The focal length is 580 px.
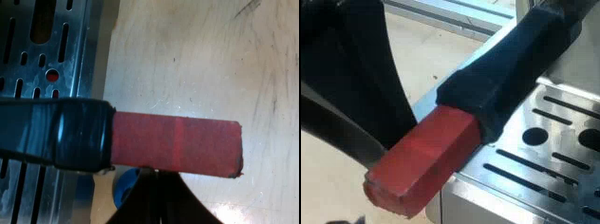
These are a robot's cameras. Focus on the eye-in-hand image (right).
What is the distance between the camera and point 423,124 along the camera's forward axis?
23.2cm

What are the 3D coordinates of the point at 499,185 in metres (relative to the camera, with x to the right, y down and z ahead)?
(0.033, 0.049, 0.386)

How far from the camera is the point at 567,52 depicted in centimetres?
42.5

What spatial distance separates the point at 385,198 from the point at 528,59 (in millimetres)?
90

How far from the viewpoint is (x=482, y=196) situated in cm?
38.5

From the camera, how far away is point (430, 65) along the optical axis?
0.608m

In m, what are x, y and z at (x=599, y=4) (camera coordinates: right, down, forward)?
(0.099, -0.072, 0.379)

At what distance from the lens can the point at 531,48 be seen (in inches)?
10.14

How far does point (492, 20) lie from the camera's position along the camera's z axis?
600mm

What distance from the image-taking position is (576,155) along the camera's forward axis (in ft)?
1.283

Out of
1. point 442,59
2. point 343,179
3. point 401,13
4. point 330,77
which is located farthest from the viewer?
point 401,13

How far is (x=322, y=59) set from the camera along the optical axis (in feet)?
0.687

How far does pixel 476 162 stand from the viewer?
40.6cm

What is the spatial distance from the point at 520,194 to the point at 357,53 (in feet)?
0.640

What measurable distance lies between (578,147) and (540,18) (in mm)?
151

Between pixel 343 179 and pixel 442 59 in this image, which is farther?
pixel 442 59

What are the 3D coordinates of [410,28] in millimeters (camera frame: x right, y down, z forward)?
(-45, -94, 669)

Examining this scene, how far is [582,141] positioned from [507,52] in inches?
6.55

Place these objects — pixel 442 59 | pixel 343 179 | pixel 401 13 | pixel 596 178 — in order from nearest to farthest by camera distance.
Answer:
pixel 596 178, pixel 343 179, pixel 442 59, pixel 401 13

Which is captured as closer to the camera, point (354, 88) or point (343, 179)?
point (354, 88)

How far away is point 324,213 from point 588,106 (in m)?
0.227

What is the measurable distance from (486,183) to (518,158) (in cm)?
3.0

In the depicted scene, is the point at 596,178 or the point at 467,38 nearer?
the point at 596,178
